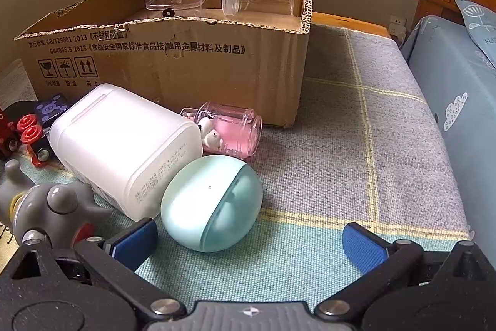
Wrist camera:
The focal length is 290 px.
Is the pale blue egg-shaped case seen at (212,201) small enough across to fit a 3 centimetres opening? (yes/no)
no

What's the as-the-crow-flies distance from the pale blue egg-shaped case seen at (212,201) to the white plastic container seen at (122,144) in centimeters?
5.7 centimetres

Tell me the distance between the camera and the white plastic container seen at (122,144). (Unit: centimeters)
14.1 centimetres

